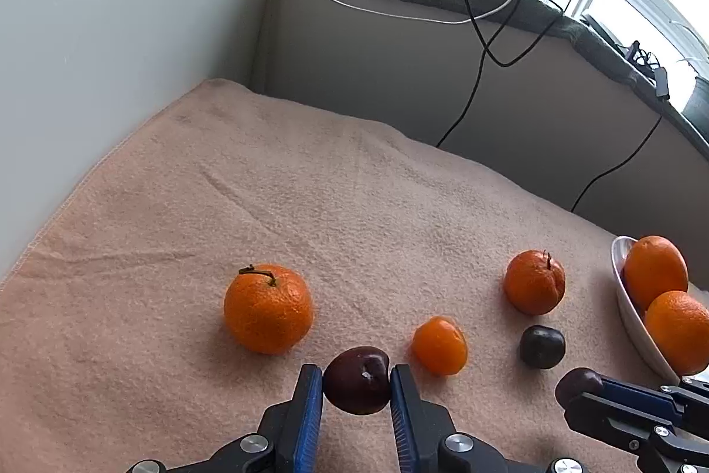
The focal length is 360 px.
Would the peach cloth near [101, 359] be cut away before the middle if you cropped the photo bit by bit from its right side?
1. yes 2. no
2

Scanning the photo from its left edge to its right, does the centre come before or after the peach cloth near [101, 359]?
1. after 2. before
1

